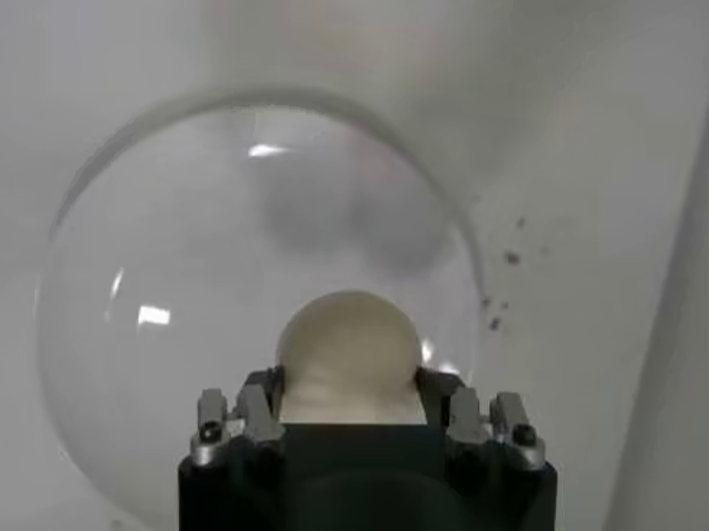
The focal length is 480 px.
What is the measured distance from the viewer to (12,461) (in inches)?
12.76

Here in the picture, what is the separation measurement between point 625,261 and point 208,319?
35.0 centimetres

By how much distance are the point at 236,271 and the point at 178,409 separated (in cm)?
10.9

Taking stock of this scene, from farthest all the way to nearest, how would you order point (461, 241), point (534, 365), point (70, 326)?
point (534, 365) → point (461, 241) → point (70, 326)

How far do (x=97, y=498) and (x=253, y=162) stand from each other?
27.1 cm

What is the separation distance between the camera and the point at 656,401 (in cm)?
43.6

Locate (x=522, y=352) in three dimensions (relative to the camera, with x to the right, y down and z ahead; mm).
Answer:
(138, 73, 404)

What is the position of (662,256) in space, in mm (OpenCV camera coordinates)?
(267, -8, 429)

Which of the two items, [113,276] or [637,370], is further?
[637,370]

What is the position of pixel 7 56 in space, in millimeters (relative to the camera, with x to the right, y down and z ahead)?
(-232, -140, 307)

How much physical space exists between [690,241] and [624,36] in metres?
0.184

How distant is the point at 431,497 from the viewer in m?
0.130

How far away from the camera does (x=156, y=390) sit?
1.104 ft

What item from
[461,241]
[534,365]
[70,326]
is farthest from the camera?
[534,365]

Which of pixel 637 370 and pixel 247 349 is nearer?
pixel 247 349

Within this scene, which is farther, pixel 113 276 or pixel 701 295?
pixel 701 295

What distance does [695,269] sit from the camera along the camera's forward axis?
42.8cm

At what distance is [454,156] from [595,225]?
138 millimetres

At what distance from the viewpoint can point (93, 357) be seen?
1.046ft

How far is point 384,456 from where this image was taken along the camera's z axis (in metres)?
0.148

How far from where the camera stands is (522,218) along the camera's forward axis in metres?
0.396

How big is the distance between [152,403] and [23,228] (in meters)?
0.151

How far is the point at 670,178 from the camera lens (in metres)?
0.425
